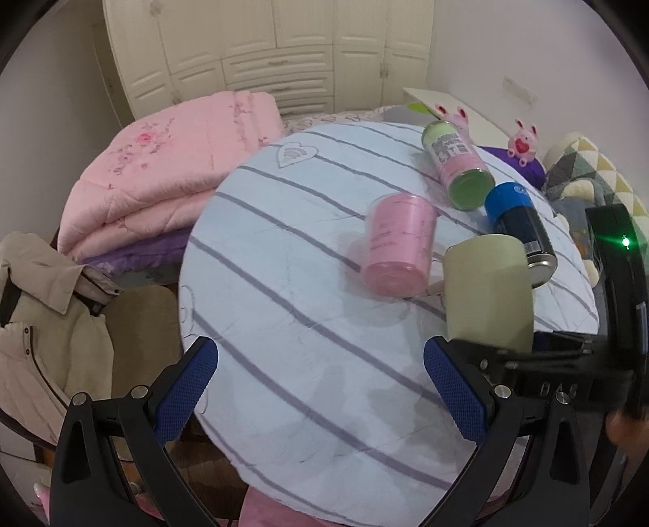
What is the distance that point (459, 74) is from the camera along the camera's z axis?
1131 mm

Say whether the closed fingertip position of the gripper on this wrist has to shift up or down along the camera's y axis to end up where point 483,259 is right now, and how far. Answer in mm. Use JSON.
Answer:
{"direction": "up", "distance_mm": 40}

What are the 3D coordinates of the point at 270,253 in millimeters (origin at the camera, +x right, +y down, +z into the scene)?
(-47, -13, 240)

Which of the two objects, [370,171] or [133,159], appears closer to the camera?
[370,171]

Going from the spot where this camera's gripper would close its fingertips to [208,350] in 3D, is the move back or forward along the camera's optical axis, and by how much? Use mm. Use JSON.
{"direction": "back", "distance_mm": 31}

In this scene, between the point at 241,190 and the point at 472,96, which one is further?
the point at 472,96

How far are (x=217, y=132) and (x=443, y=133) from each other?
0.818 meters

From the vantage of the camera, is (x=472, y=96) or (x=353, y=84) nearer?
(x=472, y=96)

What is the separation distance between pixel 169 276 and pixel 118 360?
0.558 metres

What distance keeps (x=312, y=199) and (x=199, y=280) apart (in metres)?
0.153

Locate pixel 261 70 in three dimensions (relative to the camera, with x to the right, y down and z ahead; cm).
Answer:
(-41.0, -140.0, 133.9)

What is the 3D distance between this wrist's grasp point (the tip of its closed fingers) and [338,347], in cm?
6.4

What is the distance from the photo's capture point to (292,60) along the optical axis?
1.316 m

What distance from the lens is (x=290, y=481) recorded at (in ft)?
0.416

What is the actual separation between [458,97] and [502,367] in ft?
6.274

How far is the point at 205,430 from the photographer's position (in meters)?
0.154

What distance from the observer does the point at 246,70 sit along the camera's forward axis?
51.58 inches

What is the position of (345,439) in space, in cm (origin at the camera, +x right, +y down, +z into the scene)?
(1.9, 12.1, 14.5)

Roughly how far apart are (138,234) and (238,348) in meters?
0.752

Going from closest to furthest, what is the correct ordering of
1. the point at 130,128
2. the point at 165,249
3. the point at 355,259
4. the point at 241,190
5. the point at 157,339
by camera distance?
the point at 355,259 < the point at 241,190 < the point at 157,339 < the point at 165,249 < the point at 130,128

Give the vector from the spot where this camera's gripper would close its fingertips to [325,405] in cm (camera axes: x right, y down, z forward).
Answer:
(0.5, 6.5, 2.9)

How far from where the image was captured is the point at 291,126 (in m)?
1.289

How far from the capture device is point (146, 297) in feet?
1.770

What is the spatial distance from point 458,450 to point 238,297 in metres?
0.227

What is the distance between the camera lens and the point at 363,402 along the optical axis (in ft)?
0.527

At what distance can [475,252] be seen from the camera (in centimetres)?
14.7

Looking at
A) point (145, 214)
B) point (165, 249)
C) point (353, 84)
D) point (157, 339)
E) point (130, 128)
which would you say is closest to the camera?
point (157, 339)
